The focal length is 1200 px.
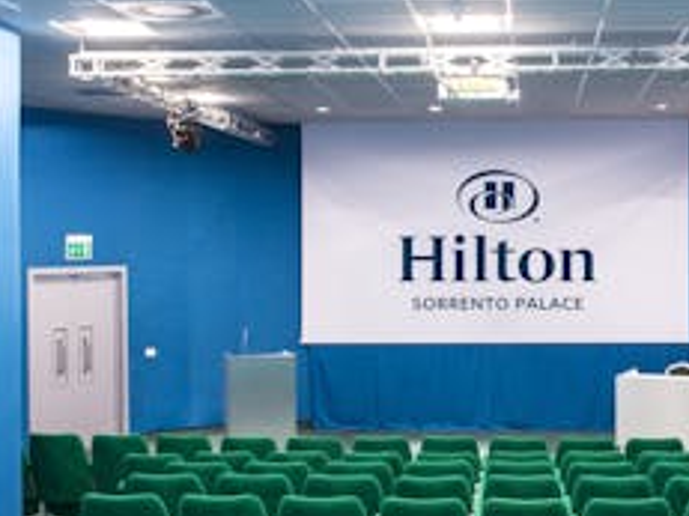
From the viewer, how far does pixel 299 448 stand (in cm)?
1047

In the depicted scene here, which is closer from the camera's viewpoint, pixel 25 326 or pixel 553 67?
pixel 553 67

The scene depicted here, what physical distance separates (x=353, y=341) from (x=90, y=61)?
7.10m

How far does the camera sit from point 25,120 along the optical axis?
54.2 ft

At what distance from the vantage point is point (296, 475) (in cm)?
870

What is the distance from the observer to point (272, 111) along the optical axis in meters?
16.4

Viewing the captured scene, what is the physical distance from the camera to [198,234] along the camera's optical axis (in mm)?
17692

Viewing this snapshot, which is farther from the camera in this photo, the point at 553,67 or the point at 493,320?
the point at 493,320

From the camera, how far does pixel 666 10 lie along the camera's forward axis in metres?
9.79

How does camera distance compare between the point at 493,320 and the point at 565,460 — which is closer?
the point at 565,460

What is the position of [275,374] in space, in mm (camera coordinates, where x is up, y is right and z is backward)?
(-1459, -831, -15241)

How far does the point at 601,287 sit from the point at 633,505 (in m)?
10.3

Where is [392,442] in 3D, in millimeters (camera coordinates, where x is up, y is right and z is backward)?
(-1617, 431, -10519)

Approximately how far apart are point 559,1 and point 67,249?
915cm

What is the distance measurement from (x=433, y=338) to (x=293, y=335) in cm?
240

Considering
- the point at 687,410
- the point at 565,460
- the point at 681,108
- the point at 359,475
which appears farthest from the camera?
the point at 681,108

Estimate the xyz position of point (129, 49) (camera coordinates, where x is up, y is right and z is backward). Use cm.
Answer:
(206, -209, -1219)

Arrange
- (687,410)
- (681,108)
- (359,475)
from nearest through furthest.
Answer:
(359,475) < (687,410) < (681,108)

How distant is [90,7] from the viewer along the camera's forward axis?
10037 millimetres

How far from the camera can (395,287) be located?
1696 centimetres

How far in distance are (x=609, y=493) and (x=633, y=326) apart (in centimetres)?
923

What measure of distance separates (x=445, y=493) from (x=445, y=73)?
14.7 feet

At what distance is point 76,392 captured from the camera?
1655 centimetres
